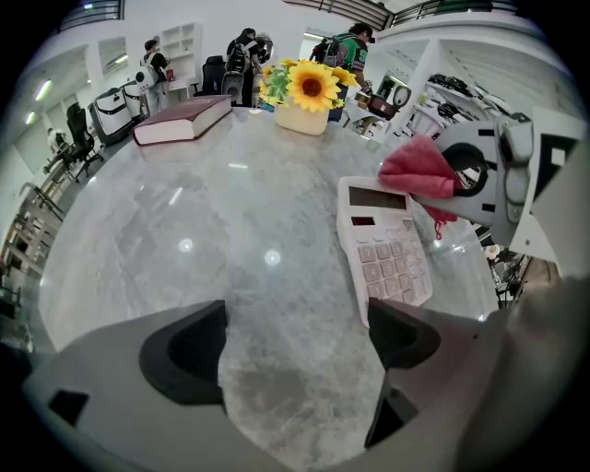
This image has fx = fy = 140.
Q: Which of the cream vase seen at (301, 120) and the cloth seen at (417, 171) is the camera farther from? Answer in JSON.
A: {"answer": "cream vase"}
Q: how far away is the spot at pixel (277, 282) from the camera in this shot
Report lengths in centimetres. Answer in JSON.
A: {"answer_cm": 12}
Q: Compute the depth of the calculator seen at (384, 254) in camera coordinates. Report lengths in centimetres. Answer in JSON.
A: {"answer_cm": 13}
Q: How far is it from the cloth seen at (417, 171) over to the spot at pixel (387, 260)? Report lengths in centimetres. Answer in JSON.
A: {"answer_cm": 10}
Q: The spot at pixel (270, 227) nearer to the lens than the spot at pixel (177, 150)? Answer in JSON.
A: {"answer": true}
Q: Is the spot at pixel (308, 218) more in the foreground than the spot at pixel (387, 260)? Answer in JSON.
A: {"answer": false}
